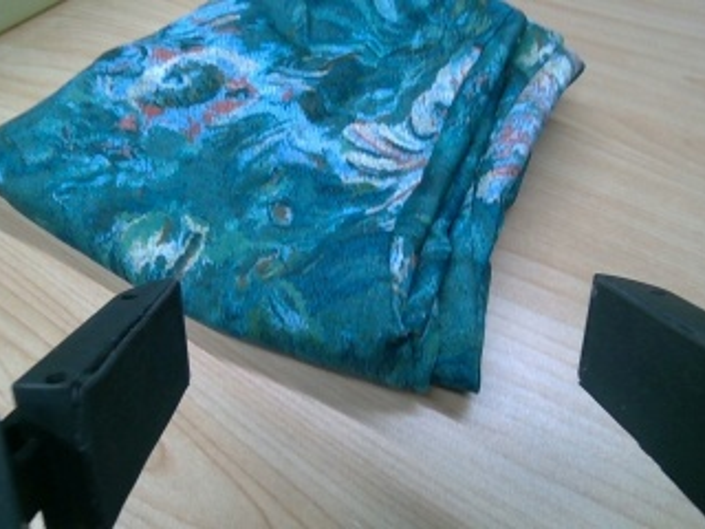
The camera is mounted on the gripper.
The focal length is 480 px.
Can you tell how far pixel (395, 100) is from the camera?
roughly 8.5 inches
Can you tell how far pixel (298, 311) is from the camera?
roughly 5.7 inches
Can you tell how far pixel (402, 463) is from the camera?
roughly 5.6 inches
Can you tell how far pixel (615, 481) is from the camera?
roughly 5.6 inches
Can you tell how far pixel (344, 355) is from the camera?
roughly 5.6 inches
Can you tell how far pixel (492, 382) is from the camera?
roughly 6.2 inches
